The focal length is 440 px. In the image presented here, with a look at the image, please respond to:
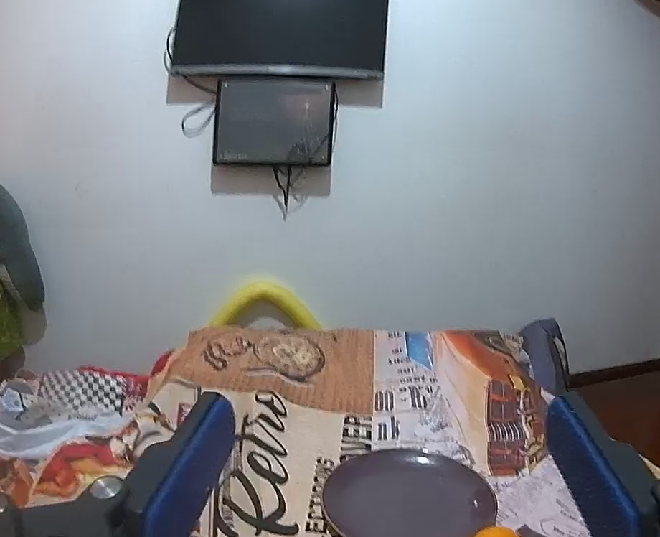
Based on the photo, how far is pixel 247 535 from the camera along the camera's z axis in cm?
39.6

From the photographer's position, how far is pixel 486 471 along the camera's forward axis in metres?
0.50

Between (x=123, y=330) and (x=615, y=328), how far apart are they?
2188mm

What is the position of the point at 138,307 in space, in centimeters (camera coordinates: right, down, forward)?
(-70.8, 13.8, 151.5)

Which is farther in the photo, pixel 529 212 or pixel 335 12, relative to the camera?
pixel 529 212

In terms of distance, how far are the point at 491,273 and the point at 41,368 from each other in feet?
6.20

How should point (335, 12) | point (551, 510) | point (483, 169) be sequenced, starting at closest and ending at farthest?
point (551, 510)
point (335, 12)
point (483, 169)

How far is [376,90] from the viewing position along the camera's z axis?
1.47 metres

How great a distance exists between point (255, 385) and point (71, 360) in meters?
1.26

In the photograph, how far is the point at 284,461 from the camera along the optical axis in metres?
0.53

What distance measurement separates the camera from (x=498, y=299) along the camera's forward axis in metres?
1.69

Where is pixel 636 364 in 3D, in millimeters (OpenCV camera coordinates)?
(1616, 514, 1898)

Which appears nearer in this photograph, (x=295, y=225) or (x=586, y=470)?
(x=586, y=470)

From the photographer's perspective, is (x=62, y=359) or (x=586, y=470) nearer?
(x=586, y=470)

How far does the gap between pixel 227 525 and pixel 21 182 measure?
1545mm

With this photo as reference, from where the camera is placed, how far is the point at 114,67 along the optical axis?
52.57 inches

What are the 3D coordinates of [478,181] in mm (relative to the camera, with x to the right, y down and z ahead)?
(556, -333, 1579)

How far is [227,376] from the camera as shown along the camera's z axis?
27.29 inches

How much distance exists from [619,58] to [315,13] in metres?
1.39

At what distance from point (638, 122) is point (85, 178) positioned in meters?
2.35

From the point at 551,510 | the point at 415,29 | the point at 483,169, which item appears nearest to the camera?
the point at 551,510

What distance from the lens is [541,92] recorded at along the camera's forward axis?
1535 millimetres

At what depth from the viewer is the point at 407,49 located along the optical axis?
4.754ft
